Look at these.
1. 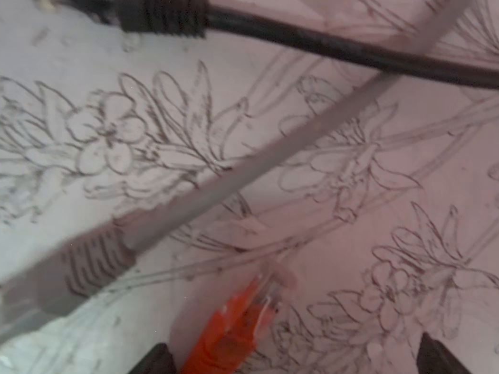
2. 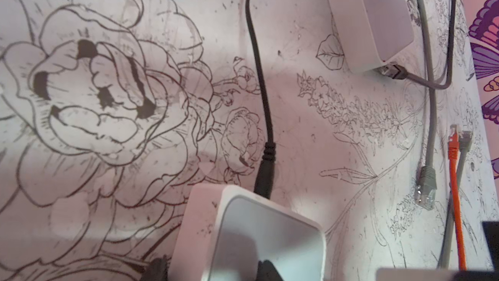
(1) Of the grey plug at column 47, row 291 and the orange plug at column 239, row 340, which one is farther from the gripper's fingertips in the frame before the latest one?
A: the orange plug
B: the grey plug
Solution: B
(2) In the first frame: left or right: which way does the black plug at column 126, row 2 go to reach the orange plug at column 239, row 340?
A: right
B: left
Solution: A
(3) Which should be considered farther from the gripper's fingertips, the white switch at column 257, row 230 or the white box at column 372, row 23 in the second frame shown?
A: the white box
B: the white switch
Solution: A
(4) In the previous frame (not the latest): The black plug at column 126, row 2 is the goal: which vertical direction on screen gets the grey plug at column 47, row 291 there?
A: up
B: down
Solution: A
